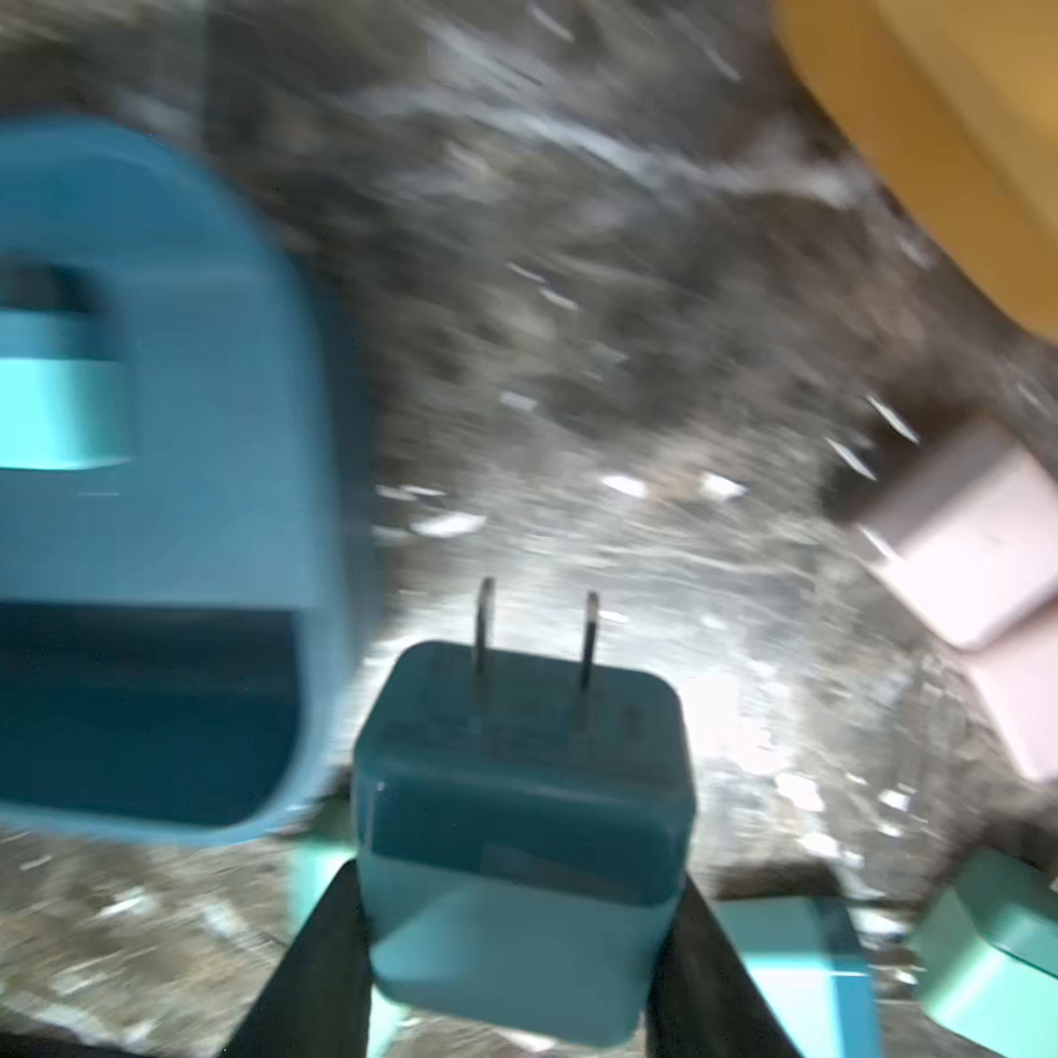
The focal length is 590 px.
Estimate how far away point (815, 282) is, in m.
0.162
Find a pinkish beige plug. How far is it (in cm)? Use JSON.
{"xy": [979, 541], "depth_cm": 14.5}
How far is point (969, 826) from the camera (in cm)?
18.8
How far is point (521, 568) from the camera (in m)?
0.196
